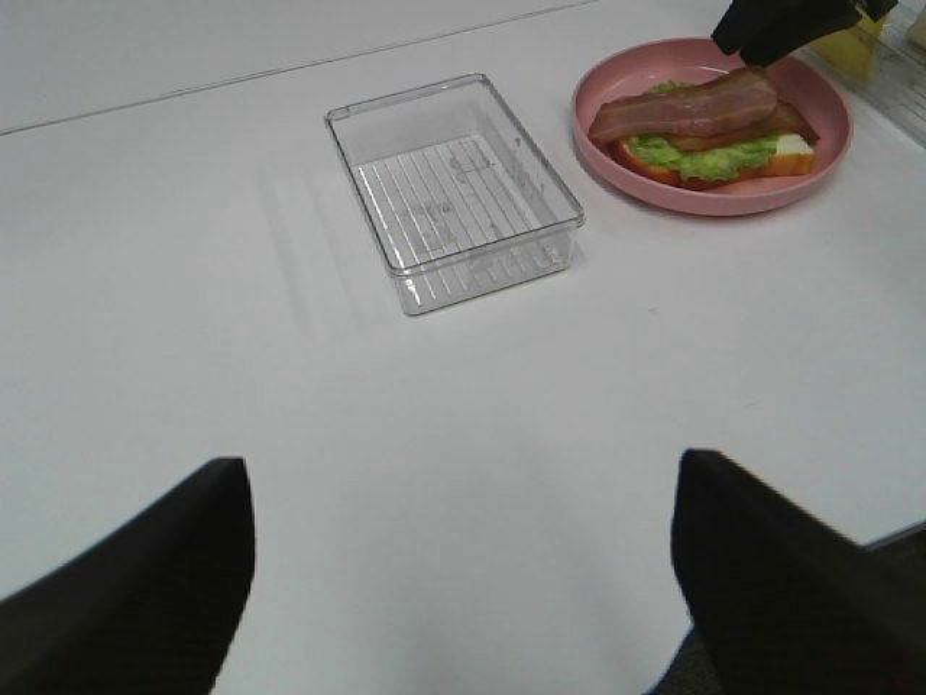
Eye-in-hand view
**Question:** what depth is the bacon strip at pixel (x=741, y=97) at
**Answer:** 53.3 centimeters

**Question:** Could you work out the distance between the sandwich at pixel (x=721, y=131) and the bread slice at pixel (x=792, y=159)?
**Answer:** 5.4 centimeters

**Question:** The sandwich, length end to end?
**Answer:** 15.3 centimeters

